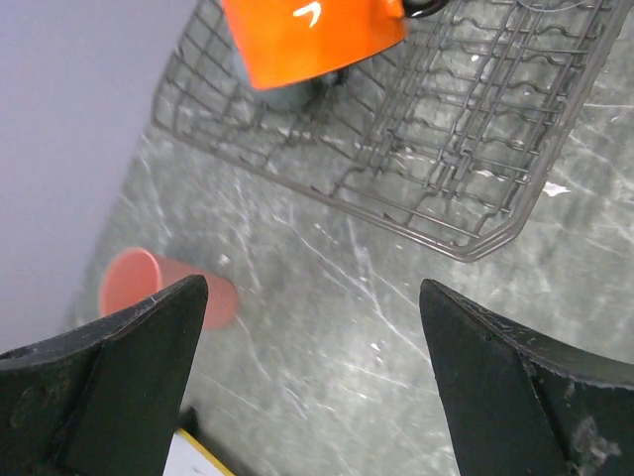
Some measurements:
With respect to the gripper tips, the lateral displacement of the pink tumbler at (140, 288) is 0.195 metres left.
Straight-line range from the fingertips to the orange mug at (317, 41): 0.111 metres.
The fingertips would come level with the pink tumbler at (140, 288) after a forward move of 0.149 metres.
